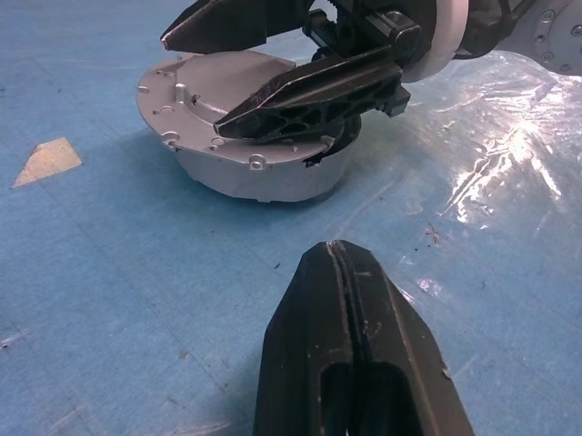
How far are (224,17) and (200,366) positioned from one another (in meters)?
0.144

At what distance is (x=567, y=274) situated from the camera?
0.185m

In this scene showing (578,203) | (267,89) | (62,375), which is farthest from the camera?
(578,203)

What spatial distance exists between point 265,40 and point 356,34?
0.051m

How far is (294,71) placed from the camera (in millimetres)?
127

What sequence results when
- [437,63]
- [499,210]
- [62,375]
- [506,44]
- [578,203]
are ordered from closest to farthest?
[62,375]
[437,63]
[506,44]
[499,210]
[578,203]

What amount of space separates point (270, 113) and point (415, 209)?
0.107 meters

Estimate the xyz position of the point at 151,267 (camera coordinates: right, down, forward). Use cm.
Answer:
(-5.3, 1.8, 13.5)

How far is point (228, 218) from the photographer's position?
0.524 ft

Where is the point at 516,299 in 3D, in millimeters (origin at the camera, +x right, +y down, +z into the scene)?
(106, 37, 166)

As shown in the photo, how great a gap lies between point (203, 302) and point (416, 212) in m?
0.124

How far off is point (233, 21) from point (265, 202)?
8.4cm

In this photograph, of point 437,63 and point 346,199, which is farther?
point 346,199

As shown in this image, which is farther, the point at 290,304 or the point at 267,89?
the point at 267,89

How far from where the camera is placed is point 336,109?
137 mm

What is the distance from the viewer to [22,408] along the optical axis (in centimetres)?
9.7

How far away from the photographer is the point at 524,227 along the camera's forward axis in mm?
205

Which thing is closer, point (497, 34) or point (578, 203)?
point (497, 34)

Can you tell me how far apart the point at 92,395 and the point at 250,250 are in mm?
74

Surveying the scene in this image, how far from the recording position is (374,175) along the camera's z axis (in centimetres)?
20.7

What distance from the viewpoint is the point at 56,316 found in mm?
116

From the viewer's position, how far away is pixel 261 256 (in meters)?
0.149

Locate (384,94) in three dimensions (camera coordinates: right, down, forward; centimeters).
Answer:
(3.7, -5.0, 14.2)
